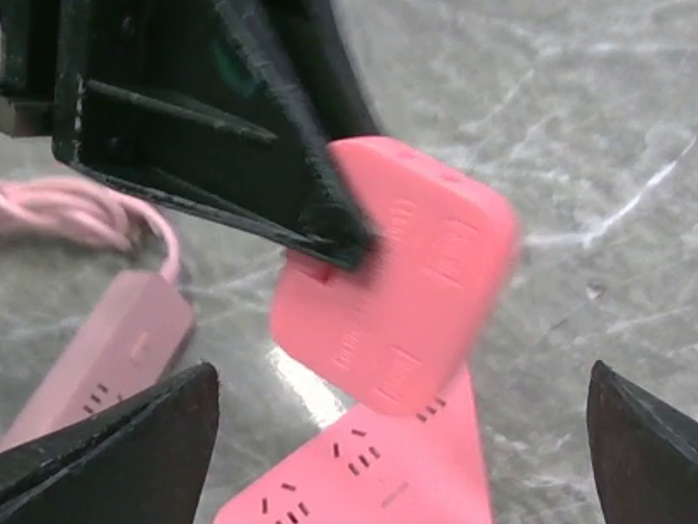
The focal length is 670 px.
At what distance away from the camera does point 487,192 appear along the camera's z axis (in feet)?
0.53

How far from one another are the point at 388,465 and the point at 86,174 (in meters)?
0.20

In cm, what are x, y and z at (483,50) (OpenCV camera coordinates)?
(10.7, -16.7, 53.3)

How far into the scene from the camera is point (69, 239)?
18.13 inches

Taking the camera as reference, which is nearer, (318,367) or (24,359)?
(318,367)

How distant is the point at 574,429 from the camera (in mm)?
351

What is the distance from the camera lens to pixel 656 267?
0.40 metres

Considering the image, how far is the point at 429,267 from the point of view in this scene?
16.2 centimetres

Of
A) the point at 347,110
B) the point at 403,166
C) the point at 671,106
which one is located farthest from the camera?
the point at 671,106

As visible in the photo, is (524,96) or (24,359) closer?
(24,359)

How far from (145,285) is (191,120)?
22.1cm

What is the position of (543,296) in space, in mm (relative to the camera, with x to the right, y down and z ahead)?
(119, 21, 400)

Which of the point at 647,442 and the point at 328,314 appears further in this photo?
the point at 328,314

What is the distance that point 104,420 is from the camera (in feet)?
0.37

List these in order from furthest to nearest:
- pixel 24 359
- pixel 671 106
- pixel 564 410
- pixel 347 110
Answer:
pixel 671 106 > pixel 24 359 > pixel 564 410 > pixel 347 110

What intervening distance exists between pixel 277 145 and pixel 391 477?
193mm

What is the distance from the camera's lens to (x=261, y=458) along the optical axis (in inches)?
14.22

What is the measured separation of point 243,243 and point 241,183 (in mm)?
270

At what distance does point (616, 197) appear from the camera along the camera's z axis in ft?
1.44

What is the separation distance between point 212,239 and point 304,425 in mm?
146

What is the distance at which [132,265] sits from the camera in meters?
0.44

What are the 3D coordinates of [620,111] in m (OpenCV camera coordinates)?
(0.200, -0.111, 0.482)

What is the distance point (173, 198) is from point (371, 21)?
1.410ft
